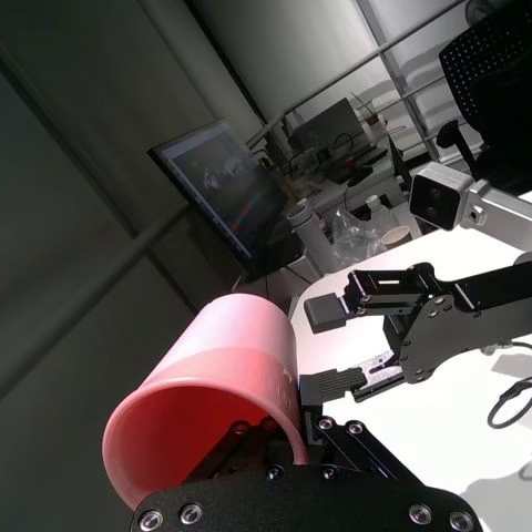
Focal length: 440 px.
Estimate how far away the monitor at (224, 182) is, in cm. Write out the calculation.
Actual size ≈ 35.0 cm
Opposite edges: (185, 136), (268, 234)
Size in pixels = √((268 − 185)² + (234 − 136)²) = 128 px
Depth = focal length × actual size / size in pixels = 440 × 35.0 / 128 = 120.3 cm
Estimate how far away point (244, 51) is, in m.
2.955
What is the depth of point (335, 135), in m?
2.132
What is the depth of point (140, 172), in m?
1.571
